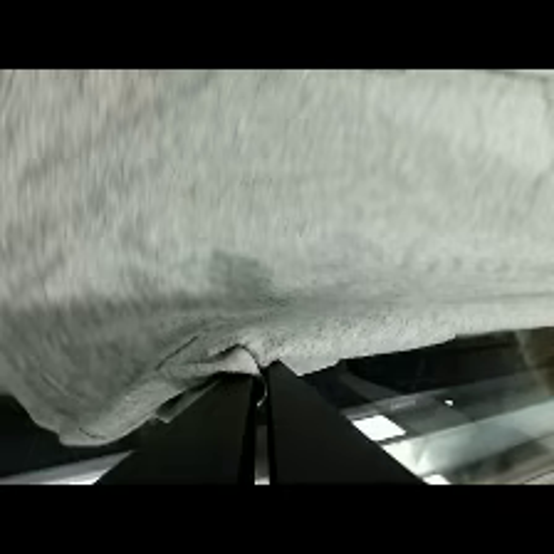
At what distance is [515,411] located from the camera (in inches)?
20.86

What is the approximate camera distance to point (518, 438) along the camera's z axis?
548 millimetres

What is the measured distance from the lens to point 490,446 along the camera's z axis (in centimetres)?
52.4

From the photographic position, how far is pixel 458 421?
19.15 inches

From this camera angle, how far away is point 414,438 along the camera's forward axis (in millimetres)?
459

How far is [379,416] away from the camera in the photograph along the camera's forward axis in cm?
43.0

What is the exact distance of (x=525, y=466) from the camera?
575 mm

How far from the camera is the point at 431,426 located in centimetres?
46.8
